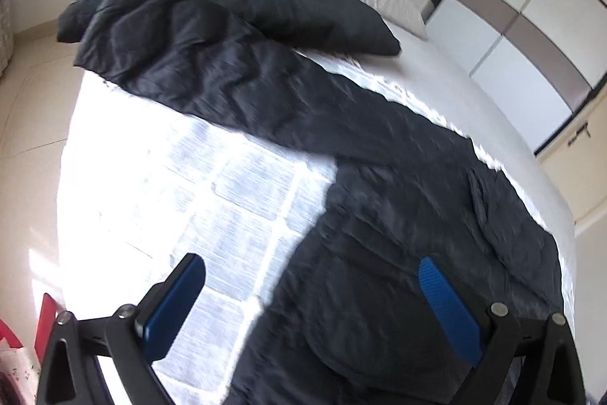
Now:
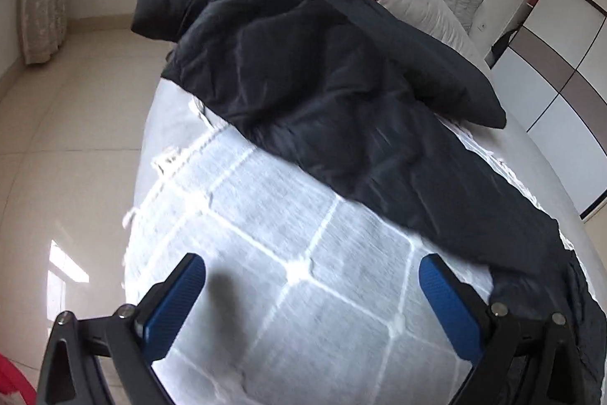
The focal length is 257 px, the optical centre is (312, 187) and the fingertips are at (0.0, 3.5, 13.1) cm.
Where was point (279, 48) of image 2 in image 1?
[137, 30]
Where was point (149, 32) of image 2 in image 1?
[69, 40]
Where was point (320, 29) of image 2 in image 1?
[167, 9]
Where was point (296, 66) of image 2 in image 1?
[149, 38]
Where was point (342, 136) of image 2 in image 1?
[180, 74]
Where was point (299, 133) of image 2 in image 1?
[152, 78]
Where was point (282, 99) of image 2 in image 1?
[141, 60]
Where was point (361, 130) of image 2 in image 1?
[198, 68]
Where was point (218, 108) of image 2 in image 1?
[105, 75]
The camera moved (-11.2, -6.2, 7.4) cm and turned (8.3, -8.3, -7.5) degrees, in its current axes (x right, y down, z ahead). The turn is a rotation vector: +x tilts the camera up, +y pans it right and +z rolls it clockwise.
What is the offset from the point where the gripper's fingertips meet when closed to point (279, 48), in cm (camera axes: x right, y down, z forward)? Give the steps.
Same point in image 1: (137, 30)
Lens distortion: too large to triangulate
Depth ≈ 16.0 cm
Right of the camera ≈ -2.3 cm
Down from the camera ≈ -9.7 cm
From the fingertips = (right, down, depth) - fingertips = (-2.3, -9.7, 16.0) - (0.0, 3.5, 13.1) = (-2.3, -13.2, 2.9) cm
Between the fingers? no
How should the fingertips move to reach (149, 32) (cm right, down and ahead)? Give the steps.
Same point in image 1: (69, 40)
Lens distortion: too large to triangulate
Depth ≈ 14.4 cm
Right of the camera ≈ -12.9 cm
Down from the camera ≈ -12.2 cm
From the fingertips = (right, down, depth) - fingertips = (-12.9, -12.2, 14.4) - (0.0, 3.5, 13.1) = (-12.9, -15.7, 1.3) cm
Between the fingers? no
